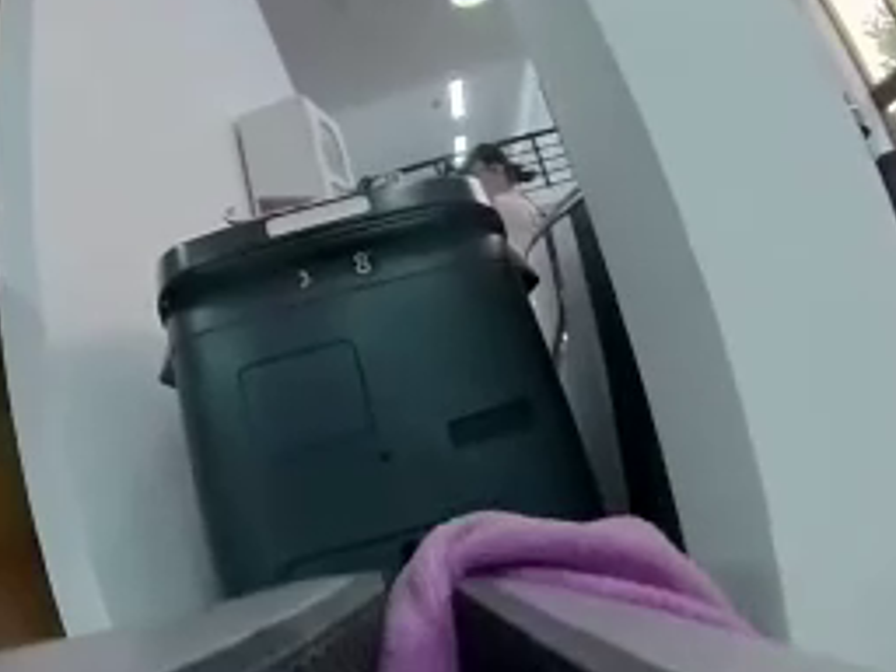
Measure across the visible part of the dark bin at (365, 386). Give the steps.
Real size ≈ 50.3 cm
Edge pixels: (188, 431), (540, 340)
Size in the image = √((540 − 188)² + (431 − 340)²) = 364 px
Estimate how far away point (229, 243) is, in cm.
63.8
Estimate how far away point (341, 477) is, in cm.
64.2
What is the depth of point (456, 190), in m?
0.677
